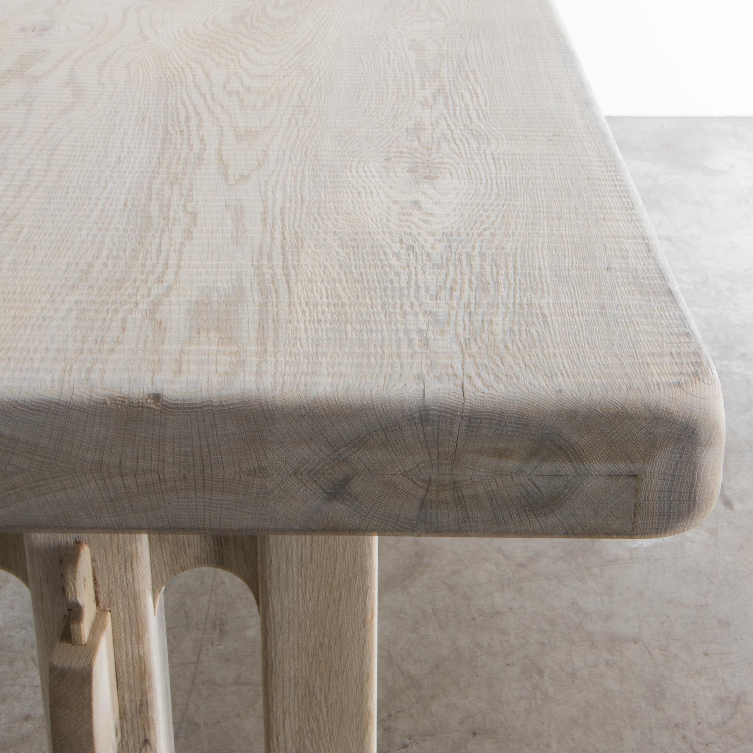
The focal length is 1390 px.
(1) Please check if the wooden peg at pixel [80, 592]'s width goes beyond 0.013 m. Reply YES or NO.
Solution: YES
